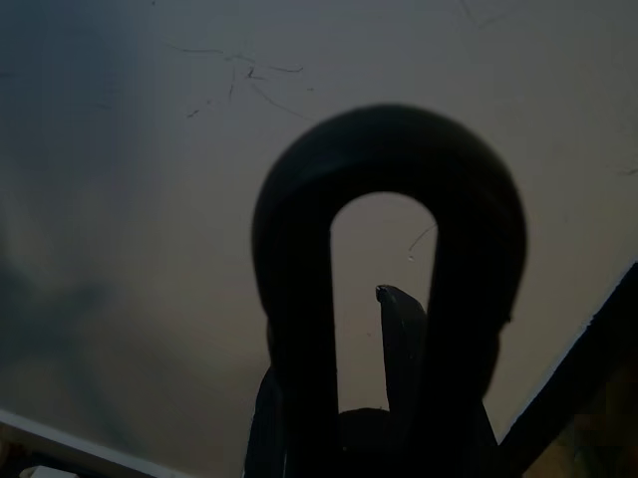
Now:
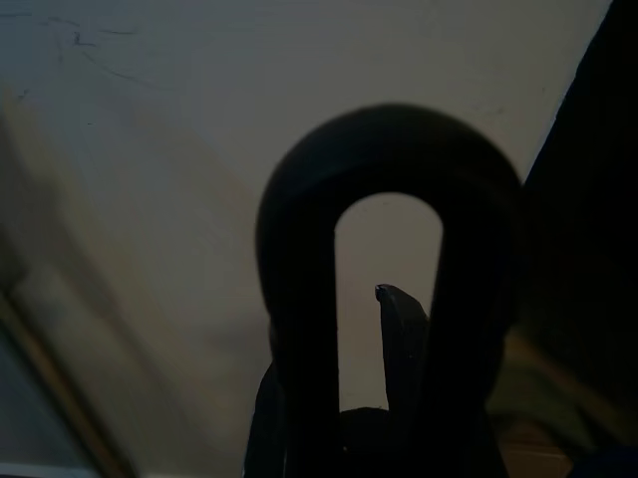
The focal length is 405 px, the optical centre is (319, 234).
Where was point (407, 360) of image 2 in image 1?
on the gripper
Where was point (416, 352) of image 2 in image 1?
on the gripper
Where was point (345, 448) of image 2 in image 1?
on the gripper
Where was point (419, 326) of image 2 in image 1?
on the gripper
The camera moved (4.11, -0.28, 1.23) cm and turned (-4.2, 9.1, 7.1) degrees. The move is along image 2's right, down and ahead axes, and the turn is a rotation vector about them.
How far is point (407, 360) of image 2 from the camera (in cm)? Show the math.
Same point in image 1: it moves with the camera, so can't triangulate
Depth ~ 8.2 cm
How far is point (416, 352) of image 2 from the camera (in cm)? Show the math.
Same point in image 1: it moves with the camera, so can't triangulate
Depth ~ 8.3 cm
